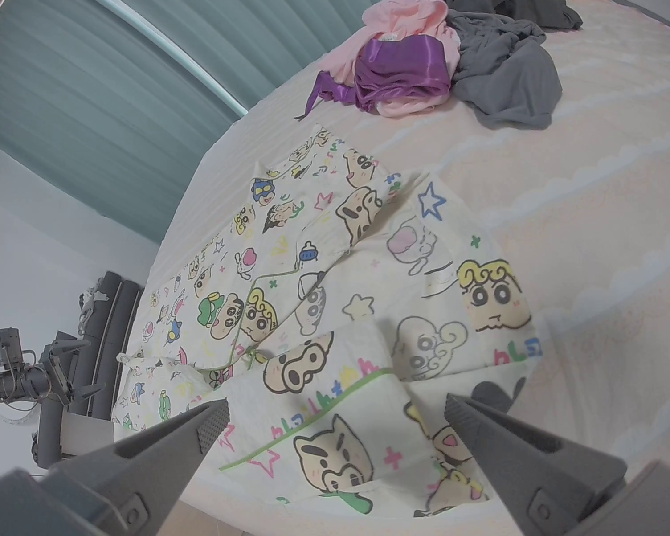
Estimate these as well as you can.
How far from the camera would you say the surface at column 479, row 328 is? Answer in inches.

4.1

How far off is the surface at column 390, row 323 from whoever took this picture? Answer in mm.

140

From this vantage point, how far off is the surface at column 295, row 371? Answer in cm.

11.5

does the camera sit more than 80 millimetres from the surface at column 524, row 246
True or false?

true

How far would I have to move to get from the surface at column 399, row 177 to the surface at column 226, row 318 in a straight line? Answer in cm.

22.1

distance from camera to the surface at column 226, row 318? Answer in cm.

23.8

